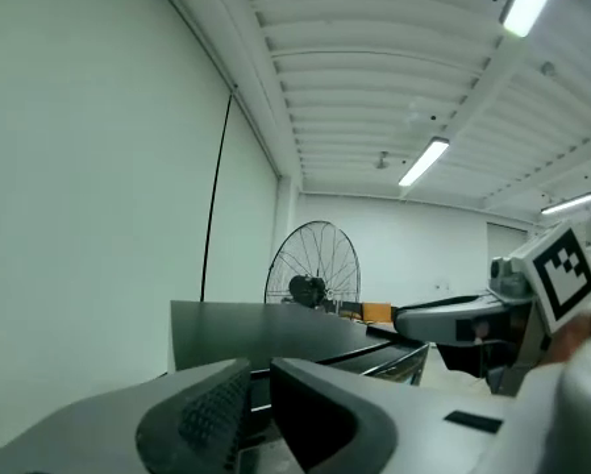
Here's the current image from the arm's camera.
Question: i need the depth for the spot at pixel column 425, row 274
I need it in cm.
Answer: 336.7cm.

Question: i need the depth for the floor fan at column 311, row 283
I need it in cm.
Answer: 107.8cm.

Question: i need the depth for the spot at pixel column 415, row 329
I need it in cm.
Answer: 16.2cm.

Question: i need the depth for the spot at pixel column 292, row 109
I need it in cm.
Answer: 215.1cm.

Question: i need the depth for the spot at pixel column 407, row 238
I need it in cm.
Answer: 353.5cm.

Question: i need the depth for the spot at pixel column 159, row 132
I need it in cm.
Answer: 76.5cm.

